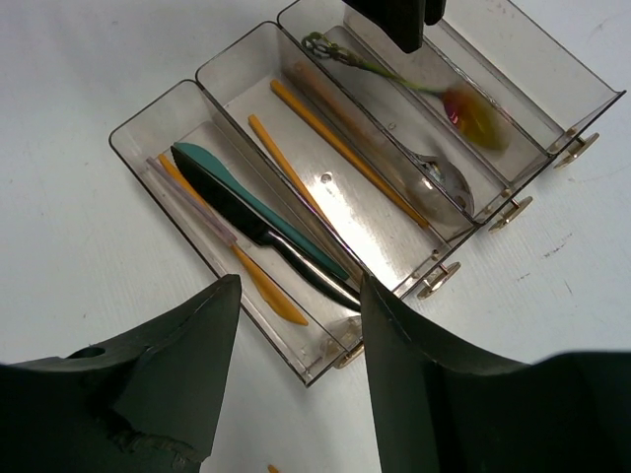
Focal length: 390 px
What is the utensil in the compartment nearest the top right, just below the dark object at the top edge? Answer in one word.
Spoon
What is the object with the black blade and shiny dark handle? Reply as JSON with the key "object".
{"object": "knife"}
What's the distance from my viewpoint to the point located at (463, 102)? (in cm) Leave out the unit.
31.1
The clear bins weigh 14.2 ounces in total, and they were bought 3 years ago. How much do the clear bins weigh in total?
The clear bins weigh 14.2 ounces in total.
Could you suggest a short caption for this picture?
Colourful utensils in clear divided bins
How far do you reckon the orange knife located at (261, 286) is from the point located at (463, 102)? (in cm) Leave out the unit.
22.1
